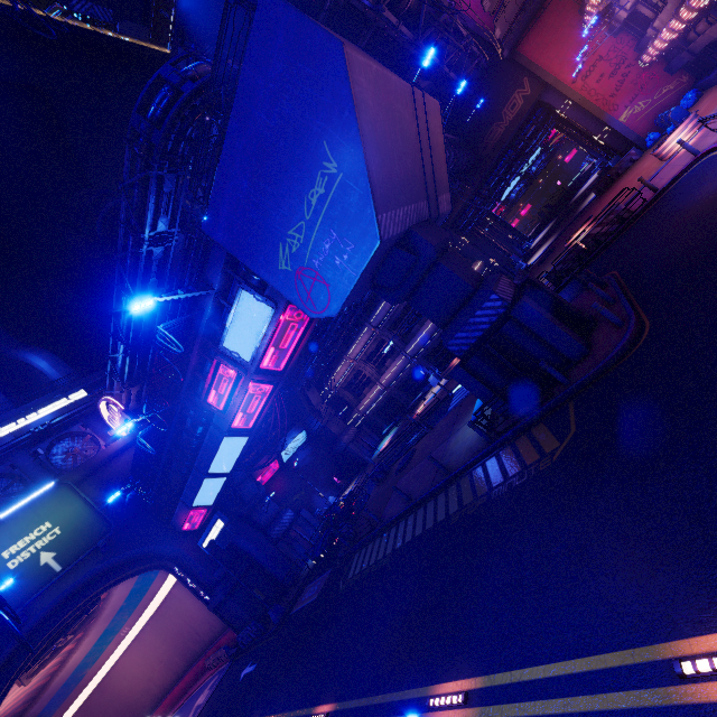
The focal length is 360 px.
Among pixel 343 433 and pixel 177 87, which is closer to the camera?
pixel 177 87

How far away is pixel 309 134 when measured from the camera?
10320 millimetres

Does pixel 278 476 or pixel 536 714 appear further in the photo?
pixel 278 476

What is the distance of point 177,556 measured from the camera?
28750 mm

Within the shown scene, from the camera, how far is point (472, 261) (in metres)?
37.6

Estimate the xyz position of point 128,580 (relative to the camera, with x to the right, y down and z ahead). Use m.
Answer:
(-19.68, 19.01, 30.64)

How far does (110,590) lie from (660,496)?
40.5 m

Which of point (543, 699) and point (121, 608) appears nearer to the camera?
point (543, 699)

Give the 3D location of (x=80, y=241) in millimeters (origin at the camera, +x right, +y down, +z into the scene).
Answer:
(-37785, -15889, 48656)

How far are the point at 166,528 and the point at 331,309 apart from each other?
2590 cm

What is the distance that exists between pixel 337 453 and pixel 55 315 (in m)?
44.9

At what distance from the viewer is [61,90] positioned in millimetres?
52906

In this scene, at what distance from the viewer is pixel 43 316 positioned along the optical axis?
51.2m

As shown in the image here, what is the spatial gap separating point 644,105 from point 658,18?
736cm

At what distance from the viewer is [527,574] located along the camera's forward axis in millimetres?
7543

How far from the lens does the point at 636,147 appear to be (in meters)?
28.6

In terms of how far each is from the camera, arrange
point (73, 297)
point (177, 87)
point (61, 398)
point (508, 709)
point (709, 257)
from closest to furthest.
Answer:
1. point (508, 709)
2. point (709, 257)
3. point (177, 87)
4. point (61, 398)
5. point (73, 297)

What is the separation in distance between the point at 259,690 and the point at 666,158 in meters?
34.9

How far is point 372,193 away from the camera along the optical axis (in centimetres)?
1035

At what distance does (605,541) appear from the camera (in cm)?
645

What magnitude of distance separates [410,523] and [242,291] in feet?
39.1

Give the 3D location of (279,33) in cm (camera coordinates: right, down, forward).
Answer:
(-210, -864, 952)

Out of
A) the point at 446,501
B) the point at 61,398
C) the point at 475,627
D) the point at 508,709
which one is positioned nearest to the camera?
the point at 508,709
